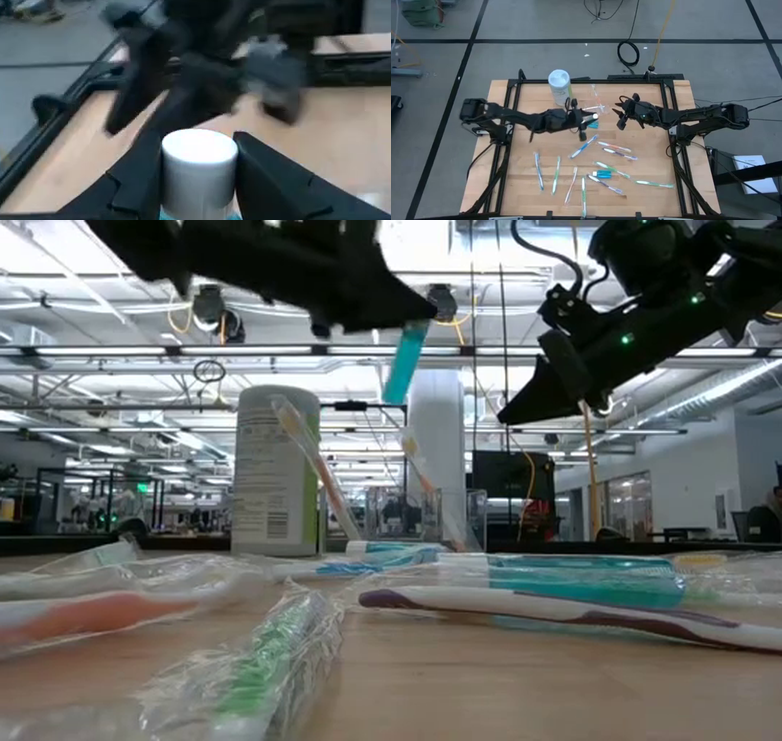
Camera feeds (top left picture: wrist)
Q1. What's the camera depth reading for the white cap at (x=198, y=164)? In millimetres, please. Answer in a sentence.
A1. I'd estimate 91mm.

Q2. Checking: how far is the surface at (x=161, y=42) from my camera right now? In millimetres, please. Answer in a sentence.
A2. That's 264mm.

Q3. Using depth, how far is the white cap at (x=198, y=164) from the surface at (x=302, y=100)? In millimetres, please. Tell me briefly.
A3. Roughly 154mm.

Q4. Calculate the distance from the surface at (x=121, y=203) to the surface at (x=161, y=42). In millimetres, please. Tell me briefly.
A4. Straight line: 213mm.

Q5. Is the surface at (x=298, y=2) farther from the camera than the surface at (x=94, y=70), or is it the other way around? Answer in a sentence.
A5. The surface at (x=94, y=70) is further away.

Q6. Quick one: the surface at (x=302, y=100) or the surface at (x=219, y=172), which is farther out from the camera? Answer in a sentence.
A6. The surface at (x=302, y=100) is more distant.

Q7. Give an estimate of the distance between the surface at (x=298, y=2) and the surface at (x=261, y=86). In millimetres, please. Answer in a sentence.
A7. It's about 282mm.

